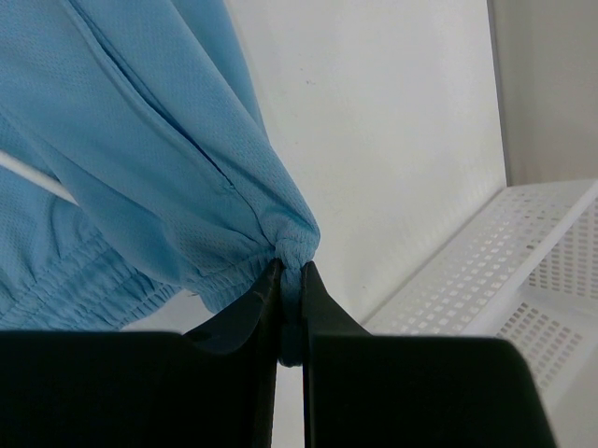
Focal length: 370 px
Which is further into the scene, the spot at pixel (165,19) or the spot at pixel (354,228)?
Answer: That would be the spot at pixel (354,228).
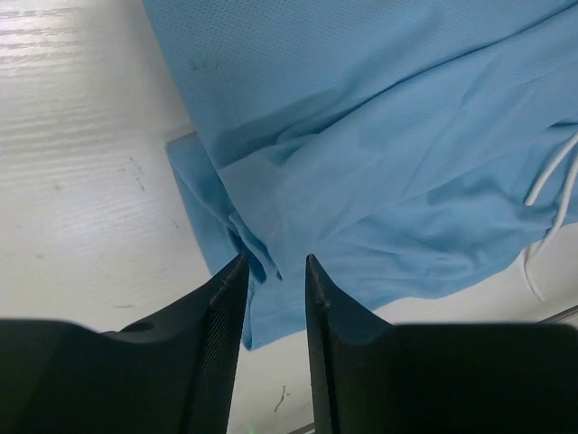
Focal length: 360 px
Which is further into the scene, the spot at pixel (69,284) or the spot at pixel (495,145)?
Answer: That would be the spot at pixel (495,145).
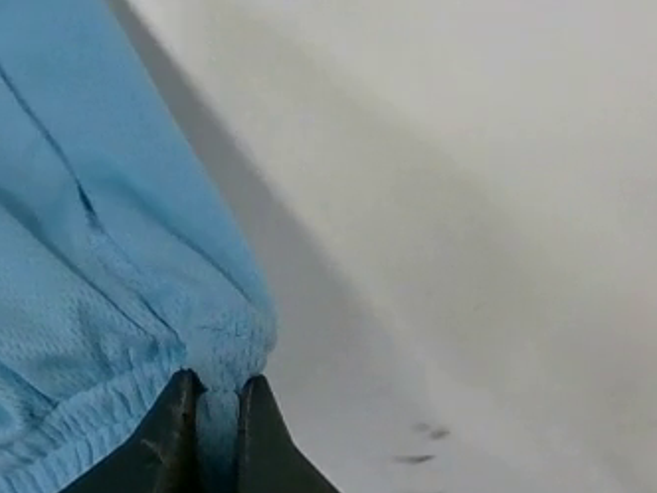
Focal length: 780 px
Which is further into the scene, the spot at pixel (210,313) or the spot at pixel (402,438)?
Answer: That would be the spot at pixel (402,438).
